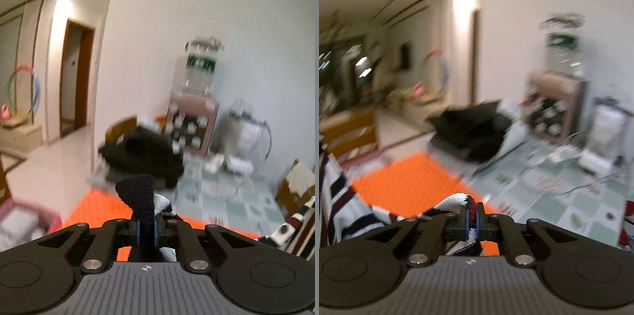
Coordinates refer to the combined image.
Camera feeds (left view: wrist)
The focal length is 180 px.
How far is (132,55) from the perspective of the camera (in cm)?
107.9

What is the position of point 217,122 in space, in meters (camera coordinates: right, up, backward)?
(0.401, 0.232, -1.143)

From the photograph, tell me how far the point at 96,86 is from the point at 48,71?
61.83 inches

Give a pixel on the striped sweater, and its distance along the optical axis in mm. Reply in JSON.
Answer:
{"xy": [142, 201], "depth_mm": 111}

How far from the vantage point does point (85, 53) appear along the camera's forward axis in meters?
2.846

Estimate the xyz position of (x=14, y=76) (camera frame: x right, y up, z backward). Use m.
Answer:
(-2.263, 1.373, -2.044)

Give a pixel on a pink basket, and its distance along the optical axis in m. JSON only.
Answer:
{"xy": [16, 225], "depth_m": 0.509}

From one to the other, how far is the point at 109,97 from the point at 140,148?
0.821 m

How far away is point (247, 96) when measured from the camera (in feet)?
3.429

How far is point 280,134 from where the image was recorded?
1111mm

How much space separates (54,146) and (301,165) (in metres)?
2.945

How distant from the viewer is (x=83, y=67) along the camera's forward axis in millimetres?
2972

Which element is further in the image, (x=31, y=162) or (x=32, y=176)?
(x=31, y=162)

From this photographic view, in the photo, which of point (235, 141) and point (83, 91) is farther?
point (83, 91)

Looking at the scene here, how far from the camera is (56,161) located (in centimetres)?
208.4

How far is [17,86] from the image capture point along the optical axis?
2114mm

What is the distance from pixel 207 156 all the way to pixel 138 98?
1.968 feet

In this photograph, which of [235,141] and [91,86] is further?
[91,86]

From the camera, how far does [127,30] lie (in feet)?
3.288
